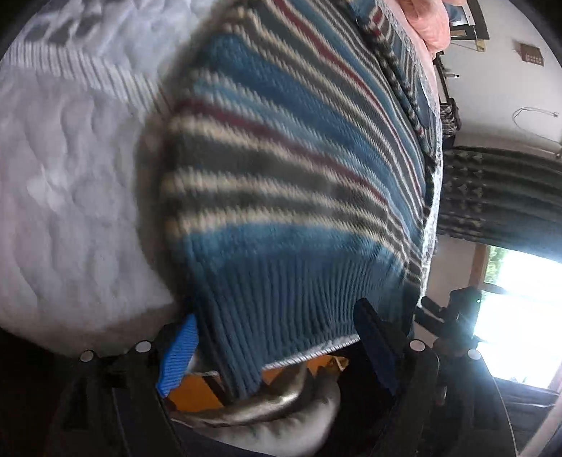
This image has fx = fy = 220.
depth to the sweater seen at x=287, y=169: 133 mm
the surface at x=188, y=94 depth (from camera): 83 mm
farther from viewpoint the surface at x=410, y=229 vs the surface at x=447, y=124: The surface at x=447, y=124
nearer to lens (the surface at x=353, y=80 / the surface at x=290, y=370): The surface at x=353, y=80
